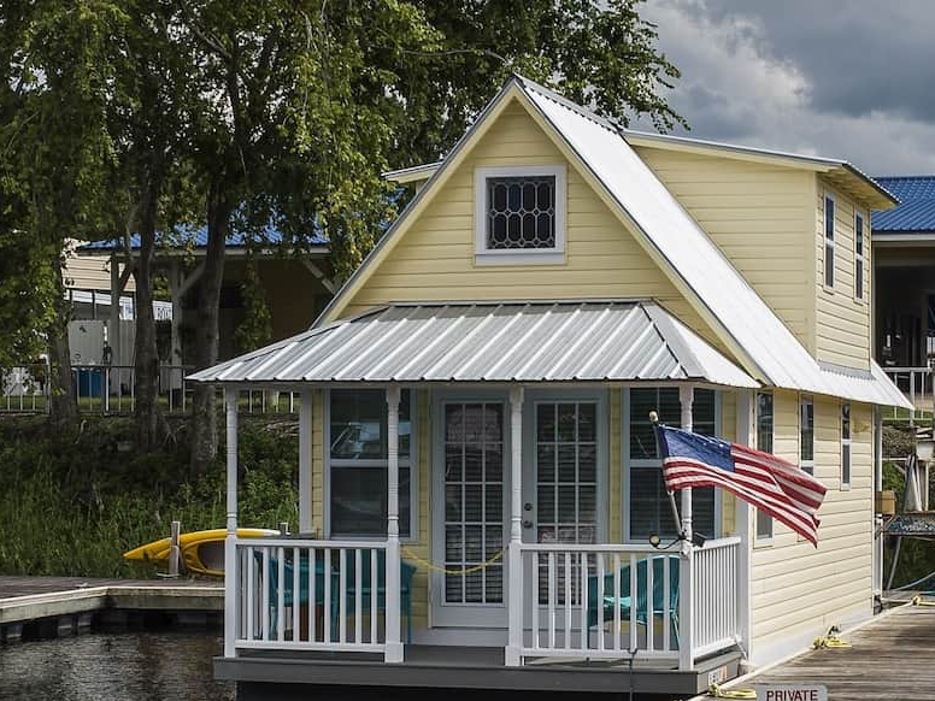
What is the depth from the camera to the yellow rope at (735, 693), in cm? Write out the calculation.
Edge pixels: (708, 690), (756, 695)
Real size across the view ≈ 39.8 cm
Apparent size = √((756 - 708)² + (695 - 690)²) = 48 px
Focal length ≈ 1970 px
Depth = focal length · real size / apparent size = 1970 · 39.8 / 48 = 1633.5 cm
